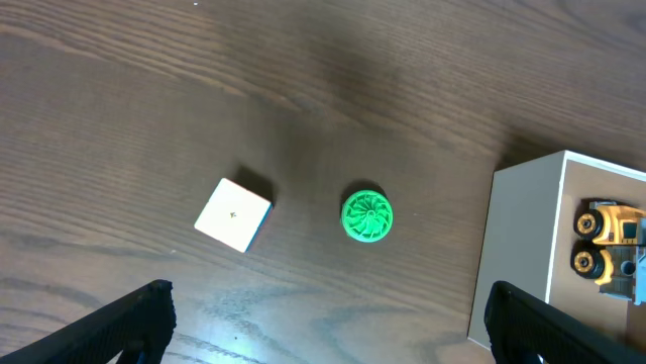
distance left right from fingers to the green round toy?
4.2 centimetres right

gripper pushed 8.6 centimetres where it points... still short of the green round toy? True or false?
True

